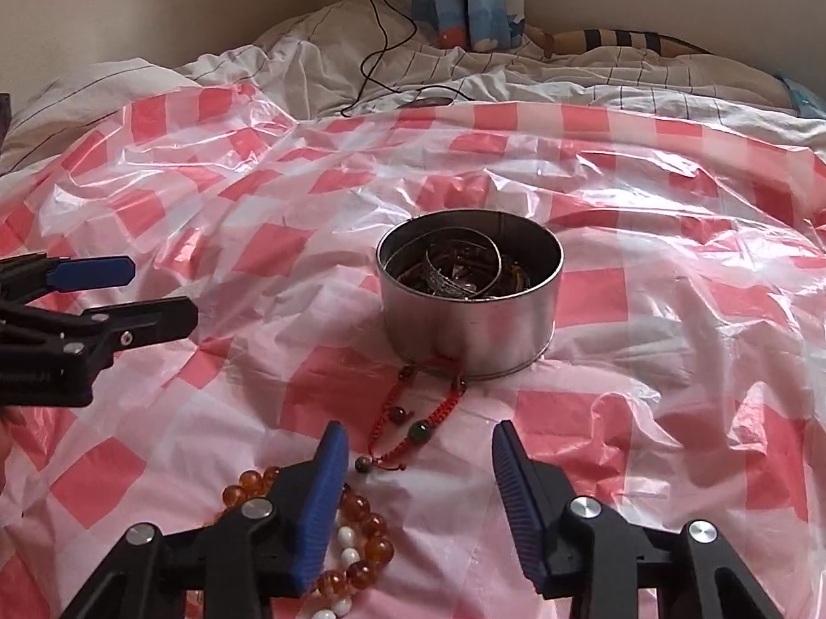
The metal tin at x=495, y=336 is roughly 0.087 metres across.
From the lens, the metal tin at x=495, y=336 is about 0.183 metres away.
